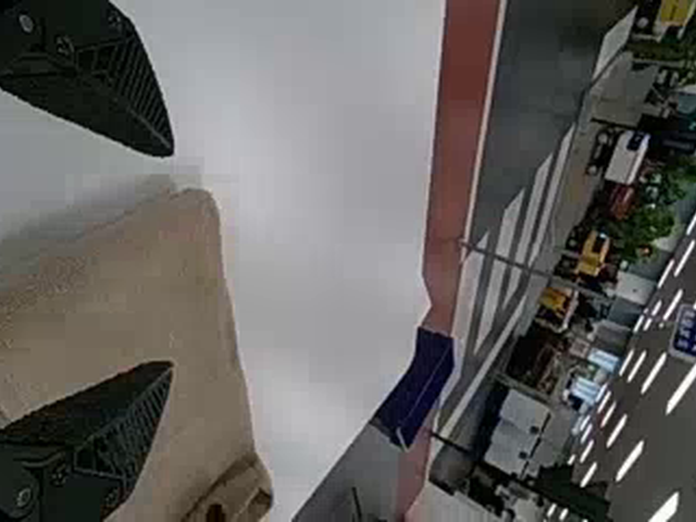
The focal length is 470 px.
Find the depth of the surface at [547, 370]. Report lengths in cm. 857.9 centimeters
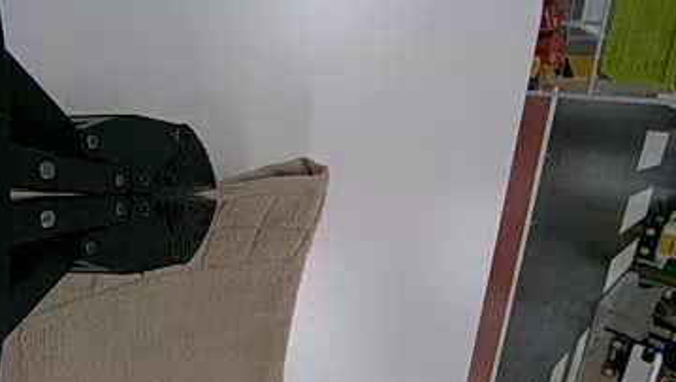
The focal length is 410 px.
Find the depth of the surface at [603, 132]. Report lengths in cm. 385.2 centimeters
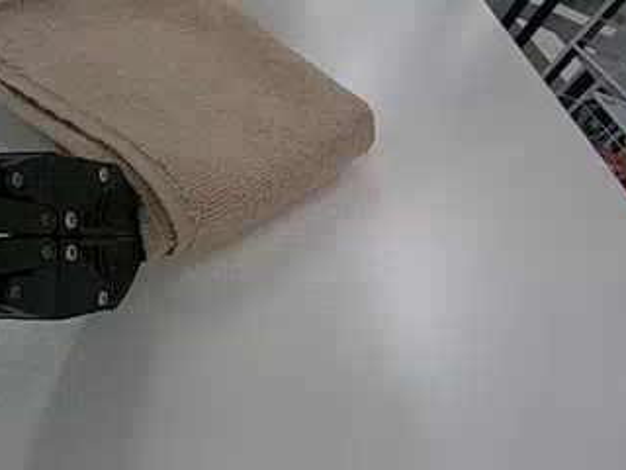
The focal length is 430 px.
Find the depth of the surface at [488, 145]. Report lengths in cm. 40.7 centimeters
